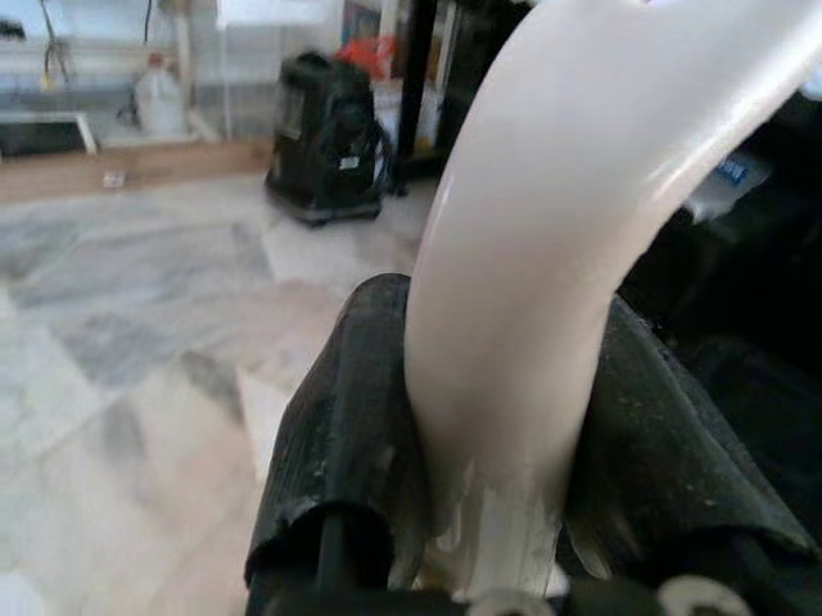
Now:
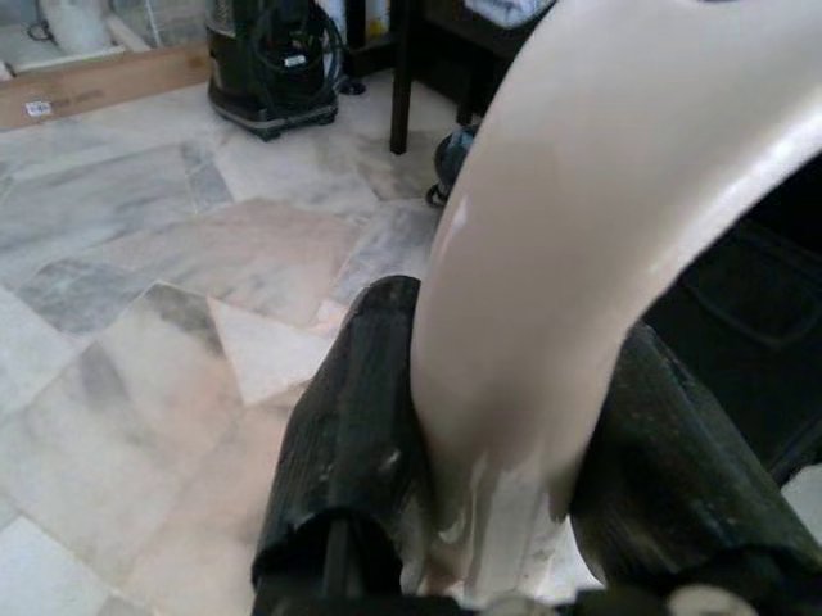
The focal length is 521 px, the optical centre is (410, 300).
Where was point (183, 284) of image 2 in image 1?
[215, 352]
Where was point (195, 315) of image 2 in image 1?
[223, 383]
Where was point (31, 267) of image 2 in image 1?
[78, 319]
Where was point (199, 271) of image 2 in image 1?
[233, 341]
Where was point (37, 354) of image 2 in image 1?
[67, 403]
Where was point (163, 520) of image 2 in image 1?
[157, 590]
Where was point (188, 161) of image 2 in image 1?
[238, 239]
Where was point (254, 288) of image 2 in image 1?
[282, 364]
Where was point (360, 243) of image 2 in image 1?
hidden
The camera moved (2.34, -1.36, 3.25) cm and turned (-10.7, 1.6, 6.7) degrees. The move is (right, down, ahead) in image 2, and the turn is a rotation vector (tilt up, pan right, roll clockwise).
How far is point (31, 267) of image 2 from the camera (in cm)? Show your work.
In image 1: (78, 319)
Lens distortion: small
With the camera's turn undone = (78, 319) rotated by (10.7, -1.6, -6.7) degrees = (55, 261)
Disparity in x = 55 - 31 = 24 px
Pixels from centre = 55 - 410 = -355 px
Depth = (focal length * move right - pixels from centre * move ahead) / disparity = (521 * 2.34 - (-355) * 3.25) / 24 = (1219.14 - (-1153.75)) / 24 = 2372.89 / 24 = 98.9 cm
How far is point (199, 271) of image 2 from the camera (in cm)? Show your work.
In image 1: (233, 341)
Lens distortion: small
With the camera's turn undone = (233, 341) rotated by (10.7, -1.6, -6.7) degrees = (217, 265)
Disparity in x = 217 - 199 = 18 px
Pixels from centre = 217 - 410 = -193 px
Depth = (focal length * move right - pixels from centre * move ahead) / disparity = (521 * 2.34 - (-193) * 3.25) / 18 = (1219.14 - (-627.25)) / 18 = 1846.39 / 18 = 102.6 cm
